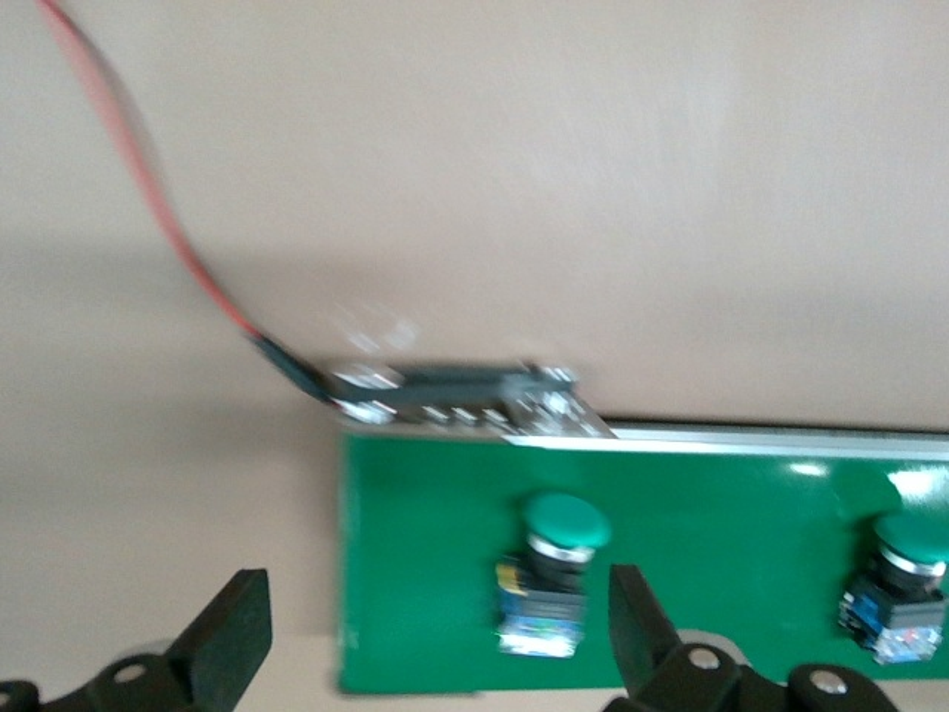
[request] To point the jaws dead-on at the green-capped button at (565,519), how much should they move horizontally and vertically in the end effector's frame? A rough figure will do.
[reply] right 5 cm and down 3 cm
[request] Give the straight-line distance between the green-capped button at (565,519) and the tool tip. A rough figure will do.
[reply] around 13 cm
